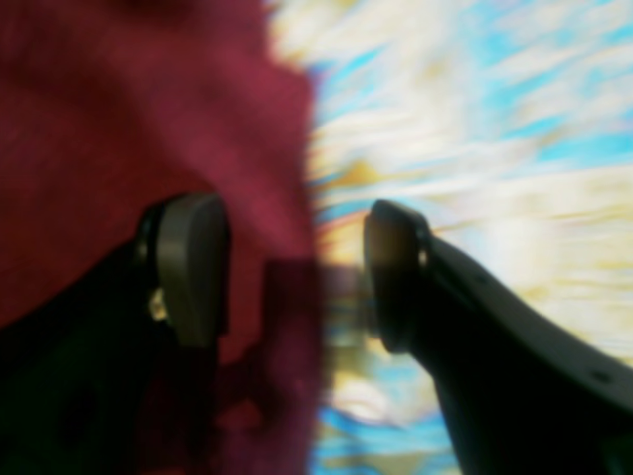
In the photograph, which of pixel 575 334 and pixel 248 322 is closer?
pixel 248 322

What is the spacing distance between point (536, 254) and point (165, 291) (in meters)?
0.131

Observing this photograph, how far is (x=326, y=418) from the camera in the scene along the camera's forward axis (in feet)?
0.425

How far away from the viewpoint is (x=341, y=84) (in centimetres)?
13.9

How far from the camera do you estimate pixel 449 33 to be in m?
0.142

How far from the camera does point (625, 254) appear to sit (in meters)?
0.144

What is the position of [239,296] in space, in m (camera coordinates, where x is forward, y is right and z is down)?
(0.118, -0.026, 0.020)

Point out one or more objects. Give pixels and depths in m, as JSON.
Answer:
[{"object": "table", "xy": [525, 165], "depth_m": 0.142}, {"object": "t-shirt", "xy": [31, 131], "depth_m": 0.120}]

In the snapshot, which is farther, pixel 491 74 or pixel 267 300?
pixel 491 74

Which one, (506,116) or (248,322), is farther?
(506,116)

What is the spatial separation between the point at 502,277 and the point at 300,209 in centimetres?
7.9

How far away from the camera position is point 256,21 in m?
0.138

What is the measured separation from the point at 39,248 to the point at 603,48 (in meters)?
0.221

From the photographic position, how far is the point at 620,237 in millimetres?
144

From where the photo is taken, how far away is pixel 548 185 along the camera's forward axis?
0.467 ft

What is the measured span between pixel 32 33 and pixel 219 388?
152mm

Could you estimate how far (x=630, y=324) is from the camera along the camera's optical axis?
0.143 meters

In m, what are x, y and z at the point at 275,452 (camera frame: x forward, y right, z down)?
(0.118, -0.014, 0.071)
